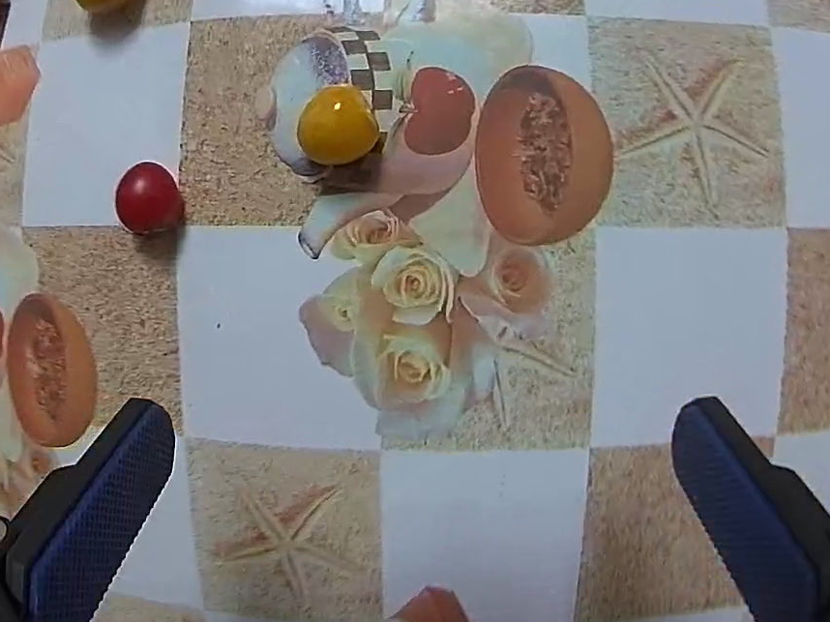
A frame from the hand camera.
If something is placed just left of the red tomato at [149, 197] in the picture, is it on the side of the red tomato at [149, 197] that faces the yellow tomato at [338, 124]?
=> No
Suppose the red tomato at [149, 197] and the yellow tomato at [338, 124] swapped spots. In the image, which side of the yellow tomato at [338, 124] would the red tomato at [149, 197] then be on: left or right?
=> Right
